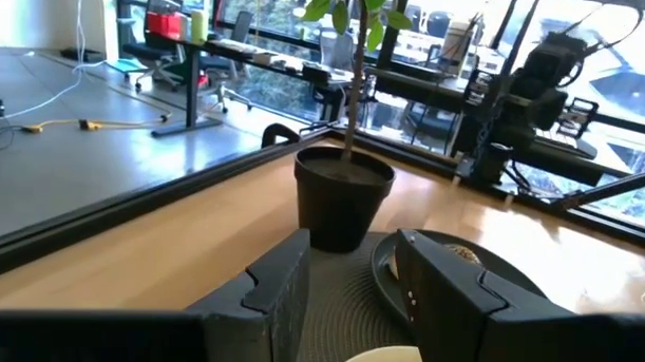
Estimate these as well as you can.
Prompt: How far back from the lens is pixel (29, 39)? Reply in plain English.
Response: Somewhere near 377.3 cm.

Prompt: Compute the depth of pixel (224, 196) in camera coordinates. Reply in plain English.
Response: Pixel (224, 196) sits about 47.8 cm away.

Prompt: Checking: how far is pixel (56, 301) from my camera right now? Reply in plain English.
Response: Estimated at 26.9 cm.

